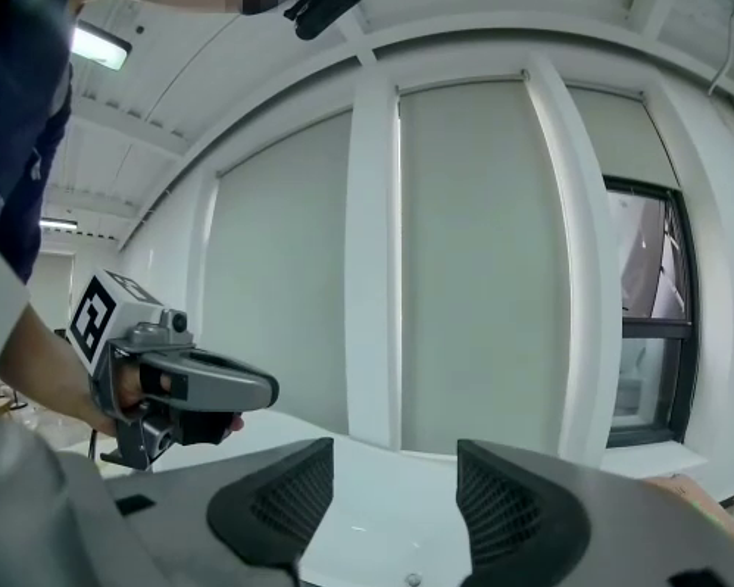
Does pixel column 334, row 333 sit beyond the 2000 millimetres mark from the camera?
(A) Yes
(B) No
(B)

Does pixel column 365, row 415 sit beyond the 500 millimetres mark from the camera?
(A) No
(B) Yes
(B)

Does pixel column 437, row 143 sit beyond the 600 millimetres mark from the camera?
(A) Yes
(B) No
(A)

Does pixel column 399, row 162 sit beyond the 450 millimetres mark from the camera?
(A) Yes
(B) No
(A)

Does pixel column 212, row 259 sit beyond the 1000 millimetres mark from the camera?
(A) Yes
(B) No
(A)

